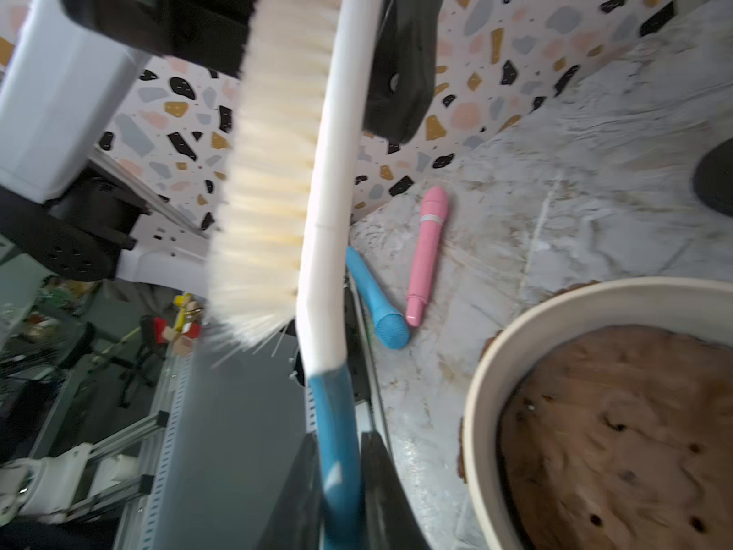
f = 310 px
Tell me by how much the point at 705,43 is farther from the camera than the point at 333,367. In cm, please. Digits only.
40.8
As seen in the photo, which lies farther from the camera: the point at 467,262 or the point at 279,202?
point at 467,262
The point at 169,360 vs the point at 373,310, which is nearer the lens?
point at 373,310
Estimate depth: the point at 417,498. In cm, please. Digits only.
35.8
Calculate the distance from the point at 333,367 to the point at 373,310. In cm, please. Digits only.
40.5
